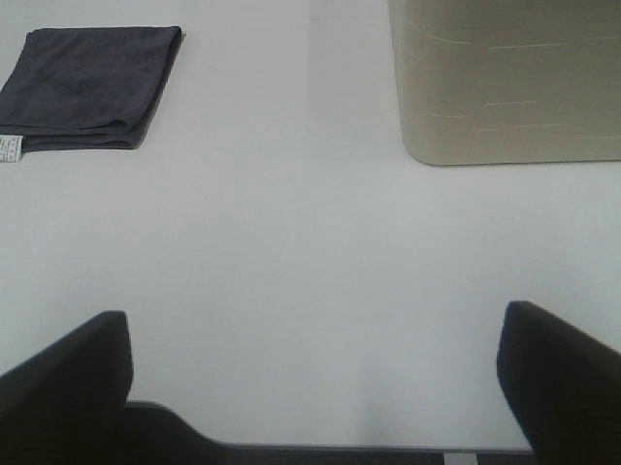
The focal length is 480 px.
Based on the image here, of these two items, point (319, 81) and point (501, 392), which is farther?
point (319, 81)

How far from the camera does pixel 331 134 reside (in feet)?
1.47

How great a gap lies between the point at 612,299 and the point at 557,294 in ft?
0.12

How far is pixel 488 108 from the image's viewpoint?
0.35 metres

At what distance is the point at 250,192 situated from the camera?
416mm

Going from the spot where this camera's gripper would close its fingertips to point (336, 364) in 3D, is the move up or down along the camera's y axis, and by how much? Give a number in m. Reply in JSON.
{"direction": "down", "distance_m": 0.070}

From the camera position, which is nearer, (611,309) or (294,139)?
(611,309)

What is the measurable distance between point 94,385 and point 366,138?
1.208ft

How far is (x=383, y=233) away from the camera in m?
0.38

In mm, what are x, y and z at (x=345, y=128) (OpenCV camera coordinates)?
(32, -81, 449)

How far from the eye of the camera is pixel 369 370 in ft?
1.07

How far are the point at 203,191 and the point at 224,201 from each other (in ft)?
0.07

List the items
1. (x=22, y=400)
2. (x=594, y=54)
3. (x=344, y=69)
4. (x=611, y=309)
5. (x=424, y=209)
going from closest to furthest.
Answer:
1. (x=22, y=400)
2. (x=594, y=54)
3. (x=611, y=309)
4. (x=424, y=209)
5. (x=344, y=69)

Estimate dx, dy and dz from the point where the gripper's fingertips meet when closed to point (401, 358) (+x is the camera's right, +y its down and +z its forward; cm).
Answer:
(6.1, 6.5, 20.7)

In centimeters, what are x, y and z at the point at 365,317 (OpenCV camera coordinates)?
(3.9, 7.2, 34.6)

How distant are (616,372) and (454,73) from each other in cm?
26.7

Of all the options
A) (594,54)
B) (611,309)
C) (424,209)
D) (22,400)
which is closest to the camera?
(22,400)

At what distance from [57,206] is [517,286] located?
1.240 ft

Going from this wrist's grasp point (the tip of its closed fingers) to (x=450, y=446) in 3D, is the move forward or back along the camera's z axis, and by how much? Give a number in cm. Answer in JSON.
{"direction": "forward", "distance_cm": 17.6}

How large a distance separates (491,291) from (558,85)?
0.15 m

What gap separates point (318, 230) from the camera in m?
0.39

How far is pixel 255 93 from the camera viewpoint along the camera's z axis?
48.4 cm

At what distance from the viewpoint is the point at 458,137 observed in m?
0.38

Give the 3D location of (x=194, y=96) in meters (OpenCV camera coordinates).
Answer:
(-0.116, -0.120, 0.488)

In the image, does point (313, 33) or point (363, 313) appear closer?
point (363, 313)

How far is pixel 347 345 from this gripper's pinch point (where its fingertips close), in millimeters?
224

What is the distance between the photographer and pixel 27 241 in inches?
15.92
